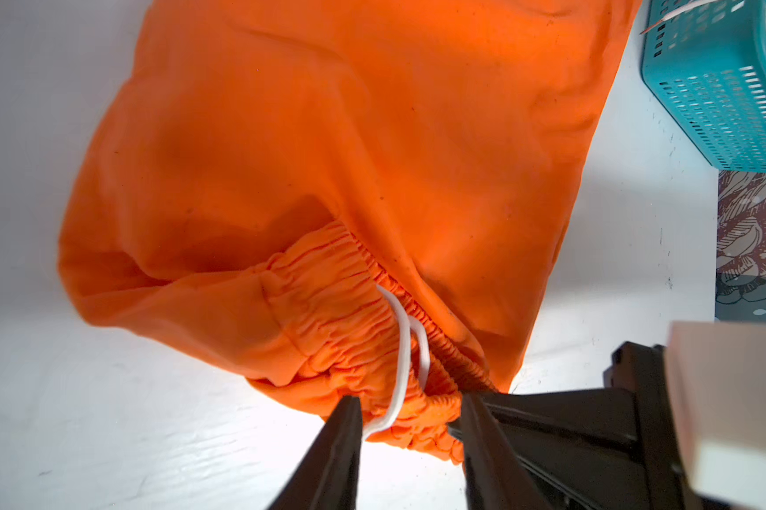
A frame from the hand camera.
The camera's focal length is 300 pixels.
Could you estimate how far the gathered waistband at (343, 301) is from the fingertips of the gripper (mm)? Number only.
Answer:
56
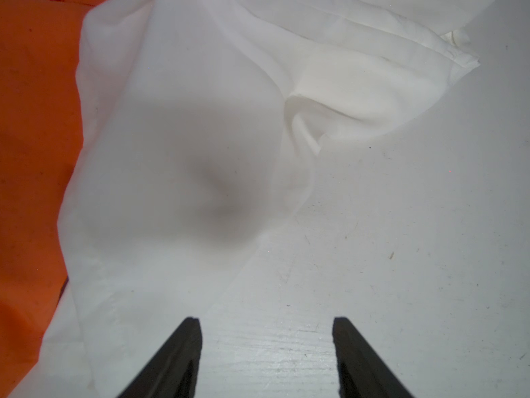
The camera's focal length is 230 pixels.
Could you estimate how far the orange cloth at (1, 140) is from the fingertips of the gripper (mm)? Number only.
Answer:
201
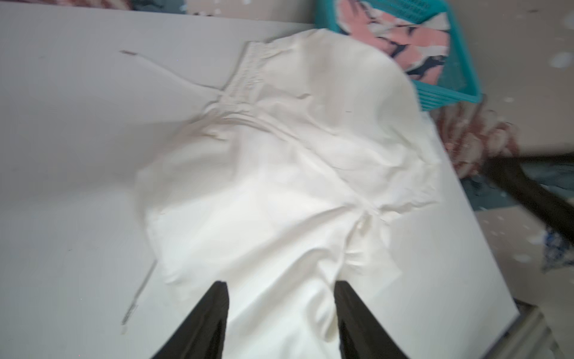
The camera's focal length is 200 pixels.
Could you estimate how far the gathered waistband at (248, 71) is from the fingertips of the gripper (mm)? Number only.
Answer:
356
